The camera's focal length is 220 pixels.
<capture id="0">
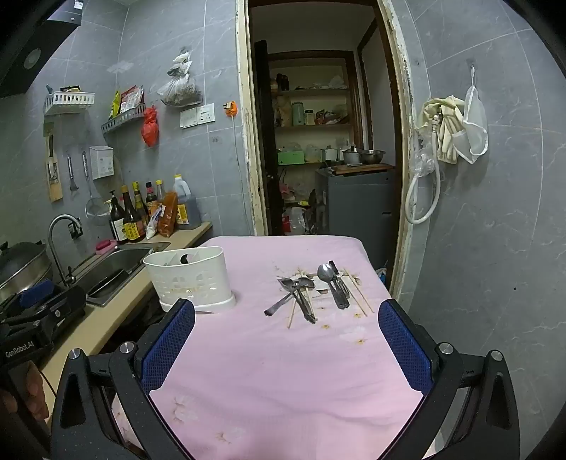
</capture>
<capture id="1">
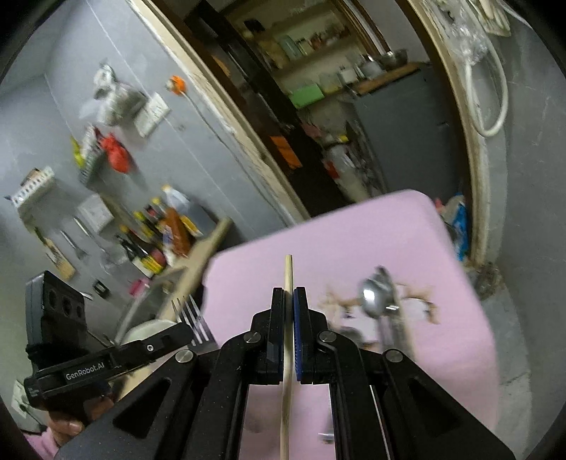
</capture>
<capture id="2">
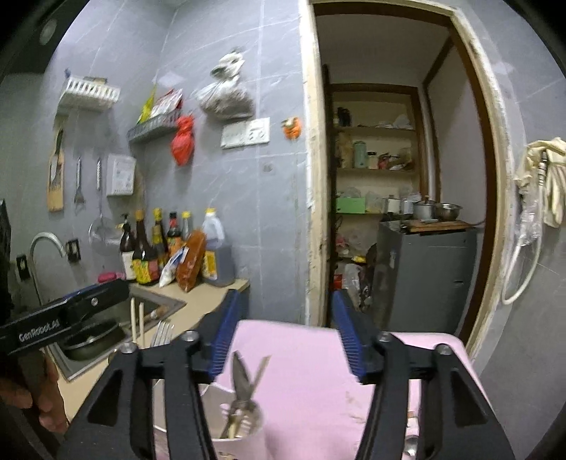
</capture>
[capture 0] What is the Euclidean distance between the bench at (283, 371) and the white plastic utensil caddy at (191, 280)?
About 24.3 cm, straight-line.
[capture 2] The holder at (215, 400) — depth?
About 16.9 cm from the camera.
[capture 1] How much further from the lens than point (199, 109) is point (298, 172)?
89.7 cm more distance.
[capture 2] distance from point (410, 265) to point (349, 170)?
116.1 cm or so.
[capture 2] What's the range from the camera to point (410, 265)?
Its depth is about 91.7 cm.
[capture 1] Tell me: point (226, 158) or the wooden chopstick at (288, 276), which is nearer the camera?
The wooden chopstick at (288, 276) is the nearer one.
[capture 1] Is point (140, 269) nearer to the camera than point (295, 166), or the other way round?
That would be point (140, 269).
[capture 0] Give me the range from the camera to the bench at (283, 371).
Roughly 28.9 cm from the viewpoint.
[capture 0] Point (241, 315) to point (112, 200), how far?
Approximately 87.7 cm.
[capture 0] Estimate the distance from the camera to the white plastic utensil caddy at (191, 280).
I'd say 39.5 cm.
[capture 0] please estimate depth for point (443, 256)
Around 77.9 cm.
